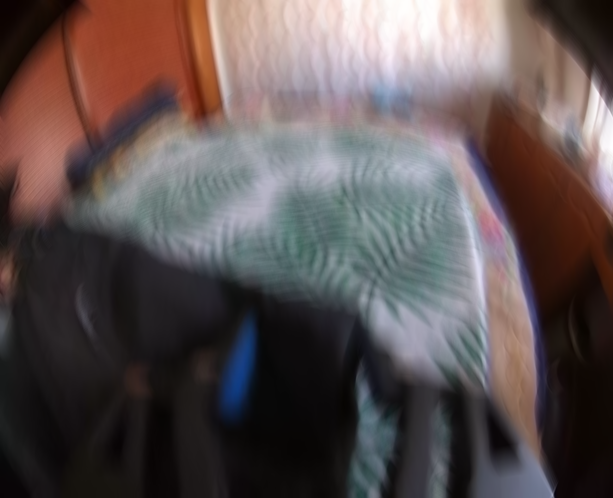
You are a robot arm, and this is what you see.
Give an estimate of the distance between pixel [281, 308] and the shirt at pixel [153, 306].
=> Approx. 3.3 inches.
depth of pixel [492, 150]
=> Approx. 49.2 inches.
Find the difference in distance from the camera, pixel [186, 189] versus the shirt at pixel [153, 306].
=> Approx. 4.4 inches.
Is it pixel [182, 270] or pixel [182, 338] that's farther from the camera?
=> Pixel [182, 270].
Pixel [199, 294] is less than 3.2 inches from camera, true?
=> Nope.
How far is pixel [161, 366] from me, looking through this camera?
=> Approx. 4.3 inches.
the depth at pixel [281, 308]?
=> Approx. 4.9 inches.
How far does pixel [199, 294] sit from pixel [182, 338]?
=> Approx. 1.2 inches.
